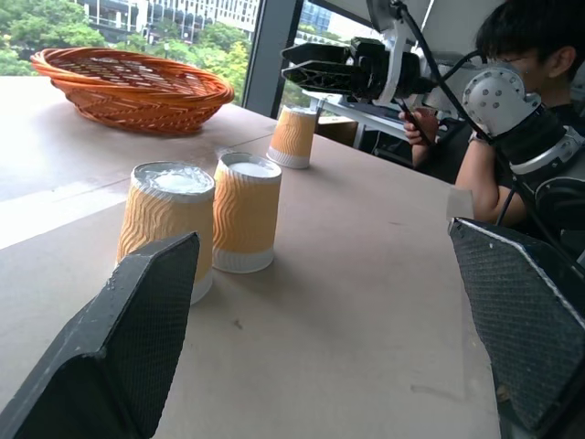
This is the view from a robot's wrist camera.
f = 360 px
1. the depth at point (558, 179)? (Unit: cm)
36.6 cm.
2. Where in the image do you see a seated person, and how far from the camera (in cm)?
(541, 35), 76.1 cm
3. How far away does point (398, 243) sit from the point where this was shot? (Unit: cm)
42.1 cm.
